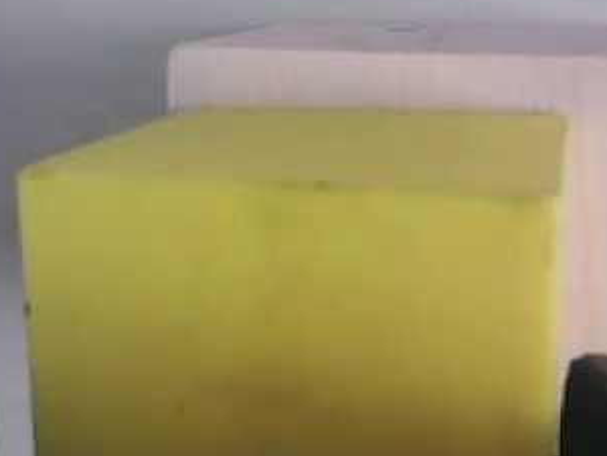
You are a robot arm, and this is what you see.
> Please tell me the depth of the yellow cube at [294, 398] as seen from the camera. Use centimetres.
around 10.8cm
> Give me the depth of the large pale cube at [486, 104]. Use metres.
around 0.154m
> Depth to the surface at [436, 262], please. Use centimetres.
around 10.1cm
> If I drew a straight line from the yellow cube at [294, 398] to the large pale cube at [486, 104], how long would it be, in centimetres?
around 6.6cm
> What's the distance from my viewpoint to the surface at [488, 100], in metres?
around 0.154m
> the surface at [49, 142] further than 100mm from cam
yes
